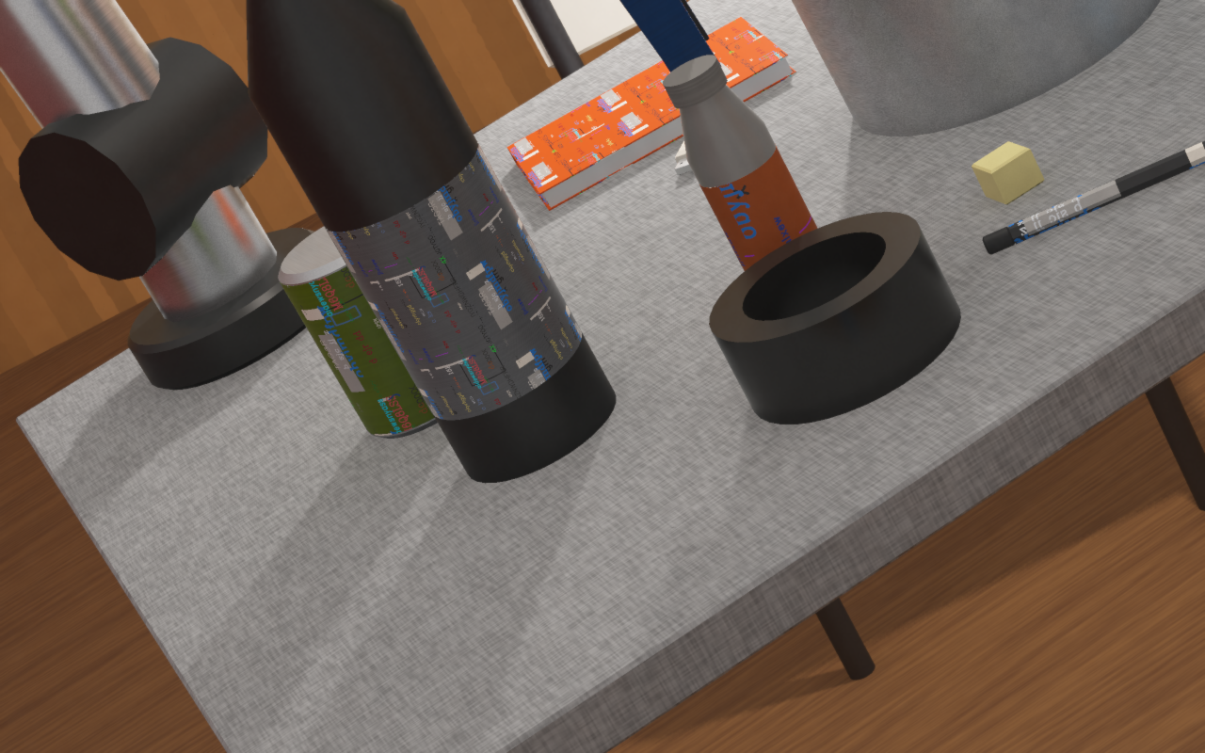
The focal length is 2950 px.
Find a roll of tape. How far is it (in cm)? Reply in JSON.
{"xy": [840, 333], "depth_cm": 137.3}
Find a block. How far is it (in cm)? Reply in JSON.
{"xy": [1007, 172], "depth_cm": 150.5}
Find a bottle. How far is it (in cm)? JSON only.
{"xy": [736, 163], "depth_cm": 147.8}
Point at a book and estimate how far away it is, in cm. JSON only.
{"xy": [636, 118], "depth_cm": 186.8}
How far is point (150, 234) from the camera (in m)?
1.811
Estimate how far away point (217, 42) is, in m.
4.990
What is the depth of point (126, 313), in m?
5.131
